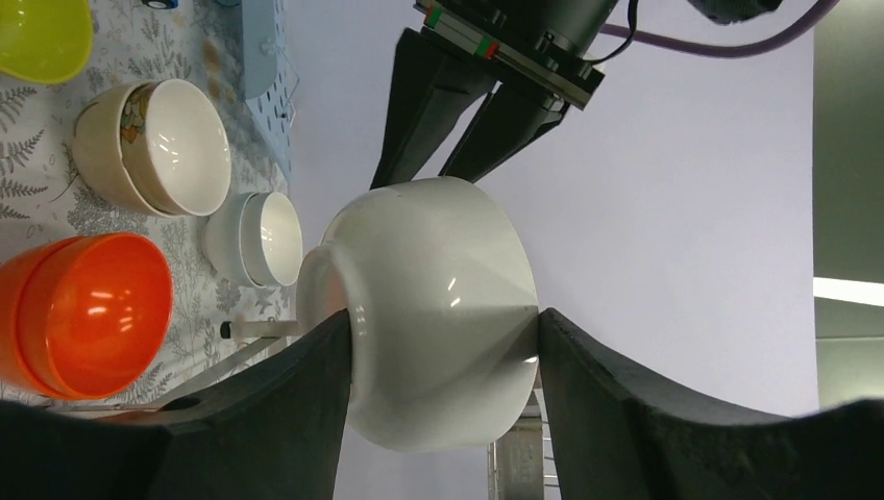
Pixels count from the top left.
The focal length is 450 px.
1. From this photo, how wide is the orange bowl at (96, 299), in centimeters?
Around 10.7cm, I'd say.
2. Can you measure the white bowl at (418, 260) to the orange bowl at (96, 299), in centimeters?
30.3cm
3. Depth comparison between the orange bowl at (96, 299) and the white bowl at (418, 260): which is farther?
It would be the orange bowl.
